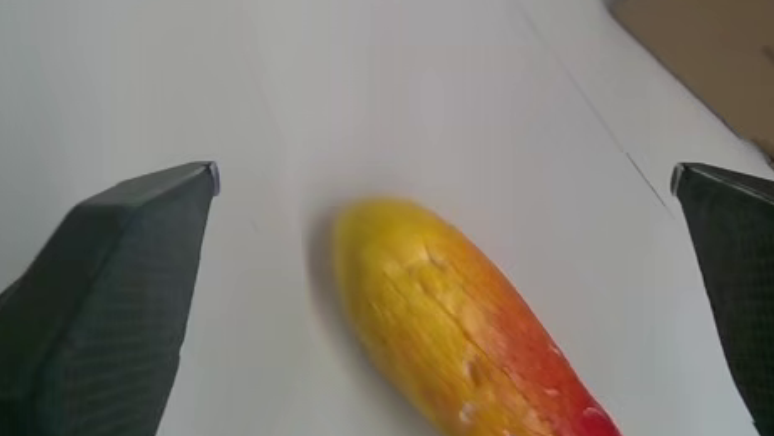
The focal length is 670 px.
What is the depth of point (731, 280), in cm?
8.5
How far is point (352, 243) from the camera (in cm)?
19.8
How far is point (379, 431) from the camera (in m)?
0.211
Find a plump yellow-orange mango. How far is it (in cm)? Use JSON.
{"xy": [444, 326], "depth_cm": 18.6}
